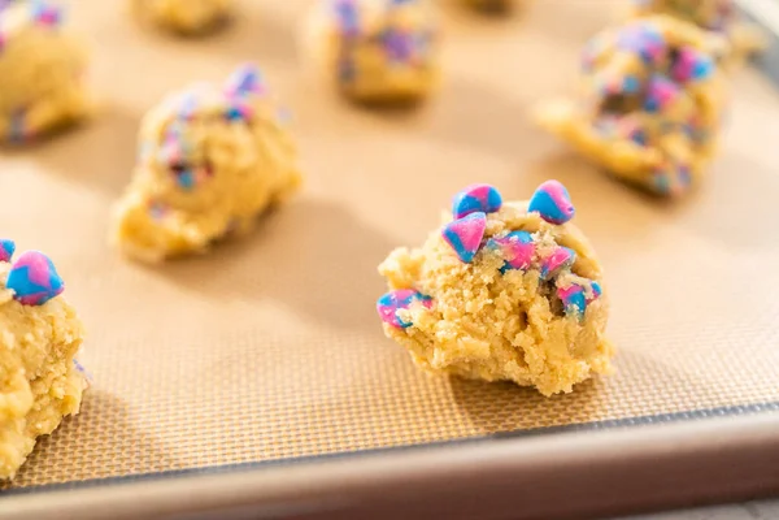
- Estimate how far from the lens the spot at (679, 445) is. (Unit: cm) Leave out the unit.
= 21.6
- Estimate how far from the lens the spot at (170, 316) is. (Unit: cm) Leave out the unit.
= 25.7
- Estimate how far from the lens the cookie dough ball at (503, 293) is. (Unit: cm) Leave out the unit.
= 22.3
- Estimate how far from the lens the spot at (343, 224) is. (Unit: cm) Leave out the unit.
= 28.4
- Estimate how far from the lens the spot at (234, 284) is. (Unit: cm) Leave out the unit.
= 26.6
